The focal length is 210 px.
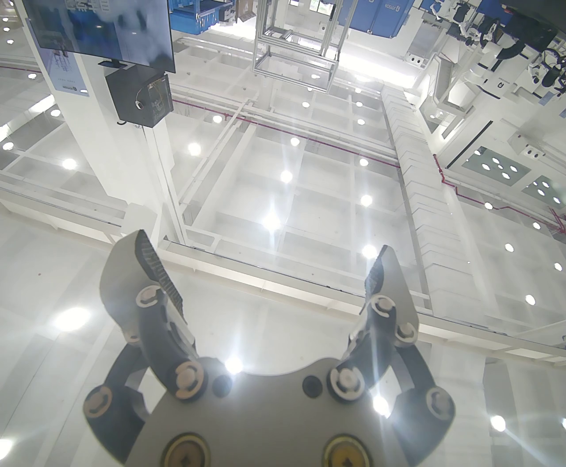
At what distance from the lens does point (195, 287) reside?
3040 mm

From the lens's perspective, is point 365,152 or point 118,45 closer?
point 118,45

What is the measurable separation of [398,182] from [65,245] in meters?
6.280

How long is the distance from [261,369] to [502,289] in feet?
14.251

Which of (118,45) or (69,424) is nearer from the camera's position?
(118,45)

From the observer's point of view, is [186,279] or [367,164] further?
[367,164]

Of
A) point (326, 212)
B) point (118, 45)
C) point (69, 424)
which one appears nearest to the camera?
point (118, 45)

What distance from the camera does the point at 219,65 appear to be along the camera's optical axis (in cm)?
573.8

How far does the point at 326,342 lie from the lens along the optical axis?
2881 mm

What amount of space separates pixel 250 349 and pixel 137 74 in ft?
9.496

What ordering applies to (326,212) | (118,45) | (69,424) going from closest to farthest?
1. (118,45)
2. (69,424)
3. (326,212)

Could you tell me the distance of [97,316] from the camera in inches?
101.67

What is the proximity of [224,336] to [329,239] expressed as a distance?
213.6 cm

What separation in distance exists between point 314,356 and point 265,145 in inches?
156.03

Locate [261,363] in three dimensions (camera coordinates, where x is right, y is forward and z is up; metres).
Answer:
(-0.132, 2.625, -1.601)

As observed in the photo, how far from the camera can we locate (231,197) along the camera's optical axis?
12.290 feet

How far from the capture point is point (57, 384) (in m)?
2.158

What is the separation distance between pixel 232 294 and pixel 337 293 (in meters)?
1.443

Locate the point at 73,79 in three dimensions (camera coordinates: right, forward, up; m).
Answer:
(-1.153, 1.111, 0.914)

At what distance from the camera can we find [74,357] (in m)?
2.320

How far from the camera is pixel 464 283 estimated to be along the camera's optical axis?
8.838ft

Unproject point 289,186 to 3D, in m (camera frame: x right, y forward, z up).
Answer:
(0.328, 3.817, 0.899)

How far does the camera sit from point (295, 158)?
4.340m
